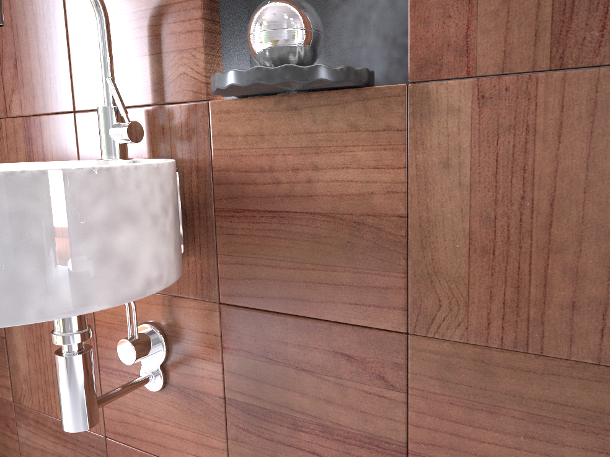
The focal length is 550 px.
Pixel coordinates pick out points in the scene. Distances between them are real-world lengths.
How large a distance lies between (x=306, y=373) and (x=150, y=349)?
0.30m

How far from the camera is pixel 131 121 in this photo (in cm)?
85

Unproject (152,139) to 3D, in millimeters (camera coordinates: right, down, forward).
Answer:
(-251, -146, 901)

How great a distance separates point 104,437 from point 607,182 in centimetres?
100

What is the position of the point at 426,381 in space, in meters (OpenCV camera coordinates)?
(0.16, 0.20, 0.71)

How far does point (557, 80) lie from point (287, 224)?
1.27 ft

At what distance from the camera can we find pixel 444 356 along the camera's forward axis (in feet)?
2.28

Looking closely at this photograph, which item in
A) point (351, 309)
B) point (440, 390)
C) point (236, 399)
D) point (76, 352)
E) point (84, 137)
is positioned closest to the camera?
point (440, 390)

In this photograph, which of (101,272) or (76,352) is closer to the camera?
(101,272)

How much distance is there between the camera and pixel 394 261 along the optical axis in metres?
0.71

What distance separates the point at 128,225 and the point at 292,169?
238 mm

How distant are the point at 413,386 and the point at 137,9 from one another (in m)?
0.71

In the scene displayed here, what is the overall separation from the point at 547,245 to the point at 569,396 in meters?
0.17

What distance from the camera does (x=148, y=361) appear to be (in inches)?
38.3

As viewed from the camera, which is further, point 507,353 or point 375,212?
point 375,212

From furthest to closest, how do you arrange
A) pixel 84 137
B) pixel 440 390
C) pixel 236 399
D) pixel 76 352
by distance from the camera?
pixel 84 137 → pixel 236 399 → pixel 76 352 → pixel 440 390

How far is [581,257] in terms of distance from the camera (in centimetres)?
60

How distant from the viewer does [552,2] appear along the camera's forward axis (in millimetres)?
575

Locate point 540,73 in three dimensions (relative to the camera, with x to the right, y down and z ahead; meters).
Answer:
(0.25, -0.17, 0.59)

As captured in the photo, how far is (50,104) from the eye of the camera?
1025 mm

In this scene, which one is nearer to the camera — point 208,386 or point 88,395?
point 88,395

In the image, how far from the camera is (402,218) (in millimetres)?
696

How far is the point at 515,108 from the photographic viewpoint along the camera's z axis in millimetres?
608
